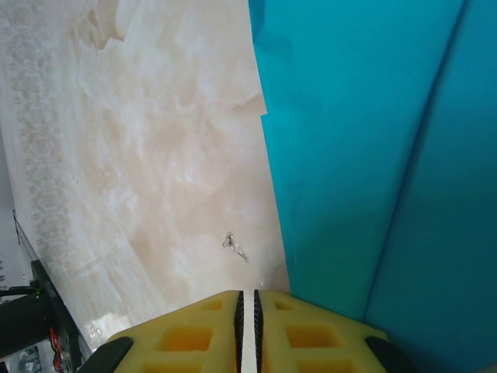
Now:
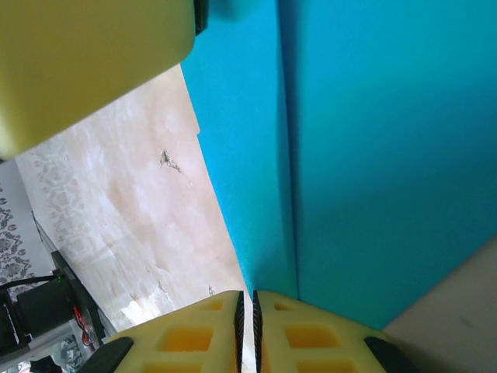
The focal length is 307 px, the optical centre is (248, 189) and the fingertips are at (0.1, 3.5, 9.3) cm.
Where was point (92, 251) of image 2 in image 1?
[77, 264]
